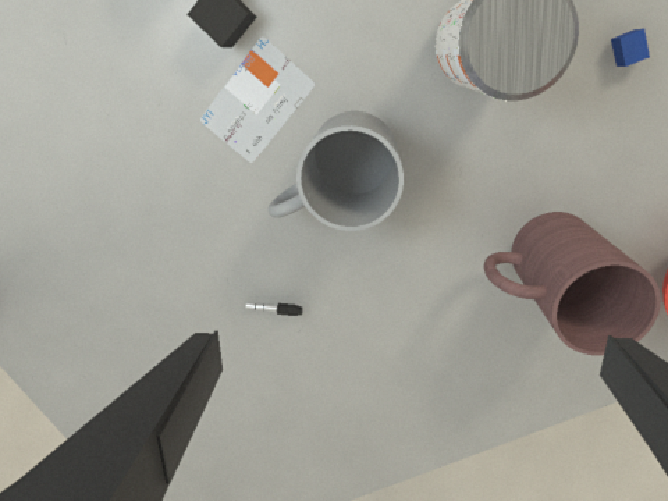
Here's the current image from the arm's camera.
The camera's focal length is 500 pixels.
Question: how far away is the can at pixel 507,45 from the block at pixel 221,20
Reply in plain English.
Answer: Roughly 20.4cm in a straight line.

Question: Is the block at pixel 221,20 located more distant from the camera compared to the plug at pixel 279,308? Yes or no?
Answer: no

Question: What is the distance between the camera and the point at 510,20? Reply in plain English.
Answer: It's about 26.2cm away.

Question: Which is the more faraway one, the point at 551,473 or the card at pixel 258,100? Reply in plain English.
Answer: The point at 551,473 sits farther back.

